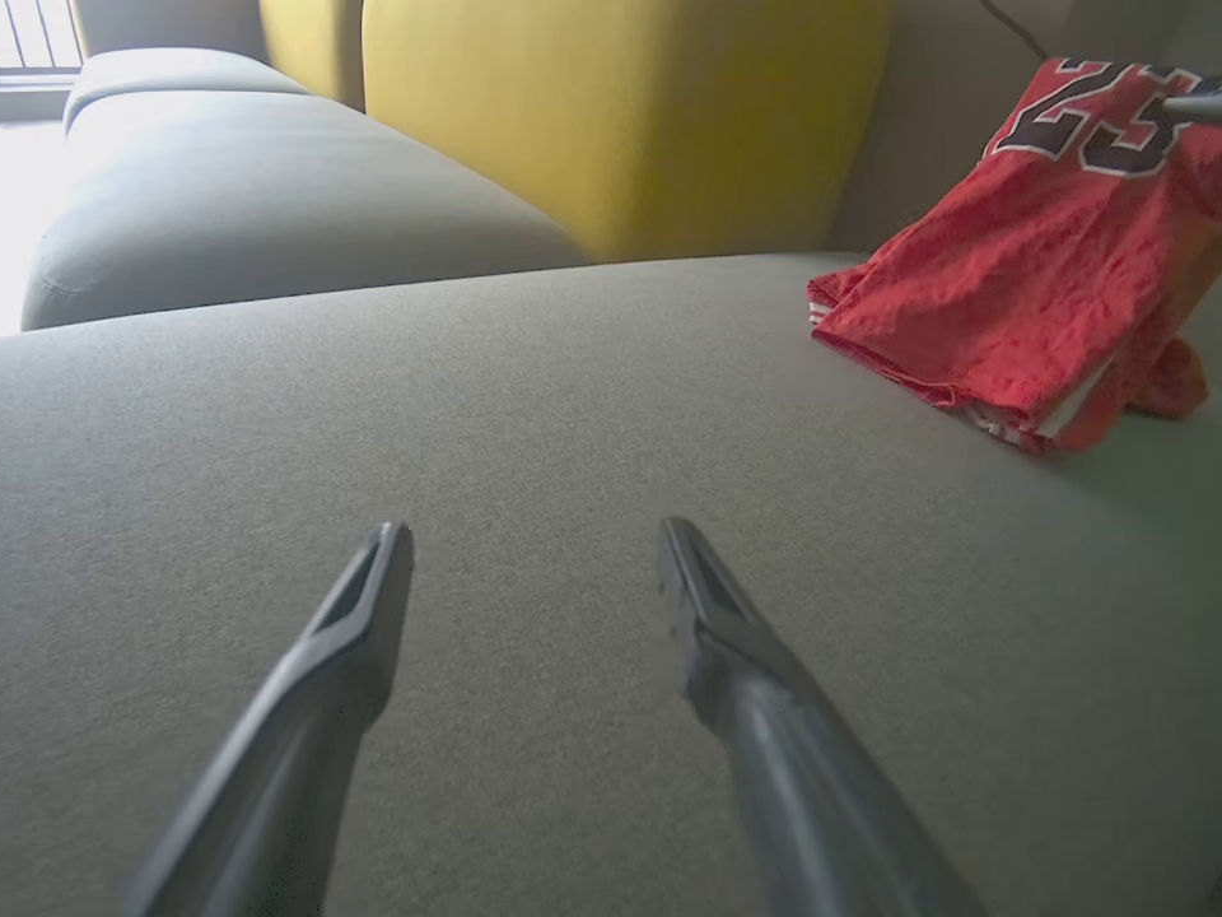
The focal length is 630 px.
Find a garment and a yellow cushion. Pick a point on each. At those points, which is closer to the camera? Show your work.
Garment: at (1041, 280), depth ≈ 34.6 cm
Yellow cushion: at (606, 115), depth ≈ 72.1 cm
Comparison: 34.6 < 72.1
Answer: garment
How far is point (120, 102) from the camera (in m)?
1.111
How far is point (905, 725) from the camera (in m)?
0.202
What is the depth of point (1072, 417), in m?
0.323
